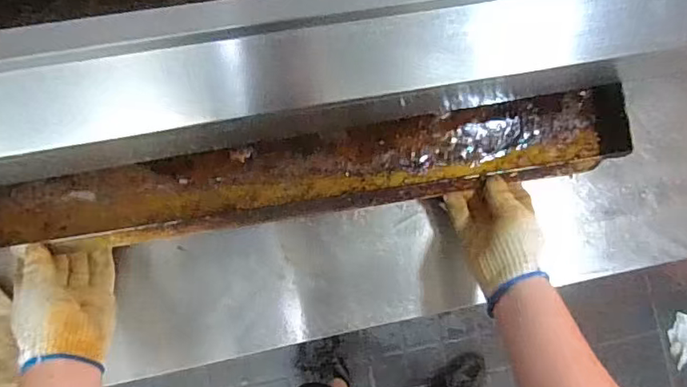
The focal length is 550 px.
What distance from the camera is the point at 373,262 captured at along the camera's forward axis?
2.151ft

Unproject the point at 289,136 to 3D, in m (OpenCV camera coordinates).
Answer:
(-0.061, -0.065, 0.643)

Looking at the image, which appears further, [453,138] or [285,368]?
[285,368]

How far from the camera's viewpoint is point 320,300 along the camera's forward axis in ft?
2.149

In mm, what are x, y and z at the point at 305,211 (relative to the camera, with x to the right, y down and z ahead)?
(-44, 21, 654)

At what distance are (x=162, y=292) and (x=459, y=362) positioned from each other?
2.774ft

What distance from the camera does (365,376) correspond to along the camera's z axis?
133.6cm

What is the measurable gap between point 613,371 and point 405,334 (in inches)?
22.41

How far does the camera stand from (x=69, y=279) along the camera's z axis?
0.589 metres

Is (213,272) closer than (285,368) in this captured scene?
Yes

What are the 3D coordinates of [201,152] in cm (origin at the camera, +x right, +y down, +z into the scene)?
(-16.1, -4.6, 63.9)

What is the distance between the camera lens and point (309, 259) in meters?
0.657

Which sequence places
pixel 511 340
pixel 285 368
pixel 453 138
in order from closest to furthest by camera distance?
pixel 511 340
pixel 453 138
pixel 285 368

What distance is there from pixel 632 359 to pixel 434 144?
109.4 centimetres

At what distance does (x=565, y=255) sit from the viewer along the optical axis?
697 mm

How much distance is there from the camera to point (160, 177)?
635 mm

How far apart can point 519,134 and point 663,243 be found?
0.230 metres

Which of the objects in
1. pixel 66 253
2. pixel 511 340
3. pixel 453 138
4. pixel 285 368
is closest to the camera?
pixel 511 340

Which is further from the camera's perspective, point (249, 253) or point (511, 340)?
point (249, 253)

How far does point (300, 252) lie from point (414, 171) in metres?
0.167

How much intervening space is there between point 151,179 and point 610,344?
127.2 centimetres

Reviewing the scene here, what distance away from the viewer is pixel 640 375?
1377 millimetres

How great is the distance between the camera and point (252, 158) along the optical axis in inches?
25.36
